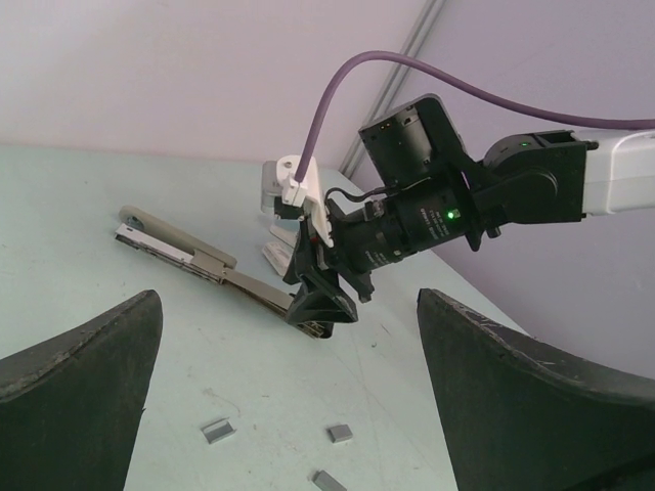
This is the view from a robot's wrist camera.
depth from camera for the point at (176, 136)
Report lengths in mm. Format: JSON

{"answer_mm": 713}

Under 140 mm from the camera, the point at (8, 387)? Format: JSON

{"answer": true}

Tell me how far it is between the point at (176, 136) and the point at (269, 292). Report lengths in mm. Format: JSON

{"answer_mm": 360}

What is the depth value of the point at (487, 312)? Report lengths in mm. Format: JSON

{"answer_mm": 799}

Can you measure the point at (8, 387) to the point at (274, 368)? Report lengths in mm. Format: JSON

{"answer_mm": 401}

